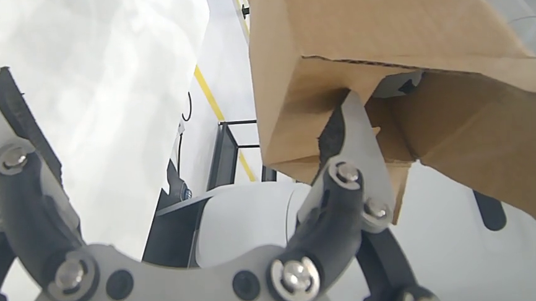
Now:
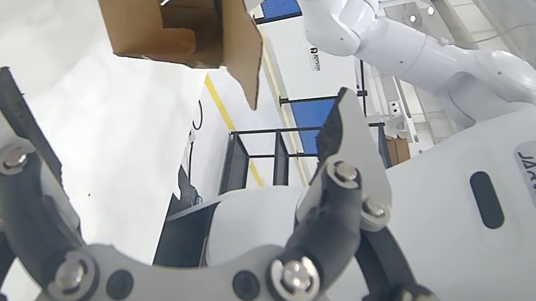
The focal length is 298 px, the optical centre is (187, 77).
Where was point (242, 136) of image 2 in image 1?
[231, 126]
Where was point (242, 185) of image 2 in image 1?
[231, 177]
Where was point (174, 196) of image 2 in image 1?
[163, 191]
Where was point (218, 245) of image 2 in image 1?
[210, 242]
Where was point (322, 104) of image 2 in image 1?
hidden
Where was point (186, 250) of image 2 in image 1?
[176, 244]
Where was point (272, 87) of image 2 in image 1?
hidden
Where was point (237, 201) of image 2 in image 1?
[229, 197]
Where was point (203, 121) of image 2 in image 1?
[192, 112]
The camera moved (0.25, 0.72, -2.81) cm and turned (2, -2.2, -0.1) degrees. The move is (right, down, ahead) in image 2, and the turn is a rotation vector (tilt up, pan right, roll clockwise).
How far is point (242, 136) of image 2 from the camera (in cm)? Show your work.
In image 1: (231, 126)
Lens distortion: small
With the camera's turn undone = (231, 126) rotated by (-2, 2.2, 0.1) degrees = (243, 137)
Disparity in x = 243 − 242 = 1 px, too small to triangulate
Depth by eye ≈ 260.5 cm
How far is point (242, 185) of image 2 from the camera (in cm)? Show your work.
In image 1: (231, 177)
Lens distortion: small
With the camera's turn undone = (231, 177) rotated by (-2, 2.2, 0.1) degrees = (243, 189)
Disparity in y = 189 − 185 = 4 px, too small to triangulate
Depth by eye ≈ 231.5 cm
